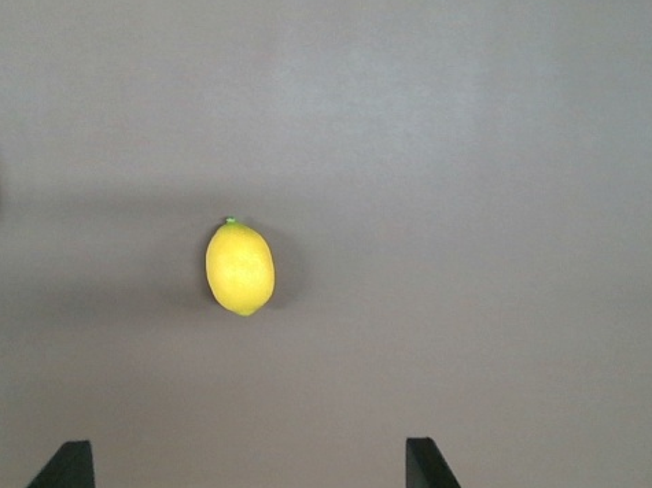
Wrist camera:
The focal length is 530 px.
Please verify whether the lens is less than 10 inches from the point at <122, 233>. Format: JSON
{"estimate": false}
Depth to the lemon near <239, 267>, please. Give it in inches. Roughly is fine. Format: JSON
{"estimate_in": 19}
distance camera the point at <262, 391>
Give it in inches. Roughly is fine. Format: JSON
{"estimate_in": 22}
I'm trying to tell which is farther from the camera, the point at <389, 458> or the point at <367, 28>. Format: JSON
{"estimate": "point at <389, 458>"}
please estimate depth for the point at <386, 278>
Give it in inches. Roughly is fine. Format: JSON
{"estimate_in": 21}
What is the direct line distance between the lemon near <239, 267> and the point at <433, 396>? Give it in inches. Roughly is fine. Format: JSON
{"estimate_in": 10}
How far does the point at <433, 396> lie from the point of view of this shot? Give it in inches. Roughly is fine. Format: JSON
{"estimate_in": 22}
Taking depth into account, what's the distance between the point at <122, 233> and the point at <146, 376>? Give it in inches. Roughly is fine. Format: JSON
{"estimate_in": 6}
